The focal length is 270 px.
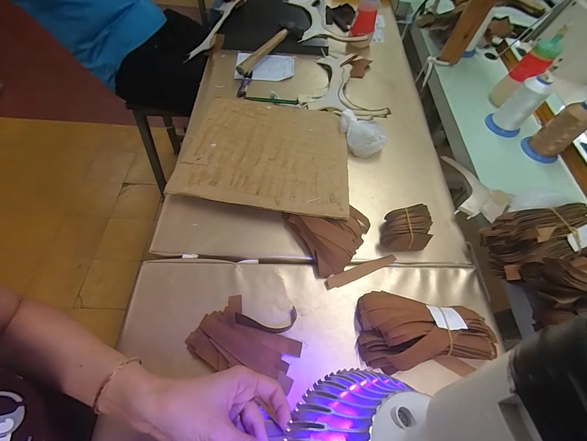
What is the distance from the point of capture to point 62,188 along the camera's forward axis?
1232 mm

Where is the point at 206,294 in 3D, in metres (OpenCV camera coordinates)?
(-0.127, 0.107, 0.396)

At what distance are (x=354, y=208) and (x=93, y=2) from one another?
731 millimetres

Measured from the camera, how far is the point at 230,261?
423 mm

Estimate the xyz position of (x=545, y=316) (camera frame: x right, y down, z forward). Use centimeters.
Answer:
(33.4, 12.7, 36.2)

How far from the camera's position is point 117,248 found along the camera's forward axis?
1117 millimetres

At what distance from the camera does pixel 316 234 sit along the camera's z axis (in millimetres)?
429

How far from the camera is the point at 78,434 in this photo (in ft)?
0.98

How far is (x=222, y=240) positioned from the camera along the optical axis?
17.54 inches

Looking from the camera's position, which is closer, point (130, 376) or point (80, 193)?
point (130, 376)

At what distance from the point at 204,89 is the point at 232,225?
13.40 inches

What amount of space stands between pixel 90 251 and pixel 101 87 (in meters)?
0.78

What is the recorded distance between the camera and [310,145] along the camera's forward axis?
531 millimetres

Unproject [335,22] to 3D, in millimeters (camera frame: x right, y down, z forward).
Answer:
(111, -526, 726)

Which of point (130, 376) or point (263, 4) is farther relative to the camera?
point (263, 4)

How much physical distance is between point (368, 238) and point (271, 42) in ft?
1.63

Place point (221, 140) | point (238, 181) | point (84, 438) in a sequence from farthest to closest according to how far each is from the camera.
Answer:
point (221, 140), point (238, 181), point (84, 438)

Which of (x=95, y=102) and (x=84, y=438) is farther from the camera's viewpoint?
(x=95, y=102)

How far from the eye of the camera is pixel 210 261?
0.42 meters

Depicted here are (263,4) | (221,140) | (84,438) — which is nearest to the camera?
(84,438)

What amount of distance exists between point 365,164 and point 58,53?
1.43 metres

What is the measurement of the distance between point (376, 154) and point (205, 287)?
401 mm

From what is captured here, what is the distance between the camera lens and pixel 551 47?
49.8cm
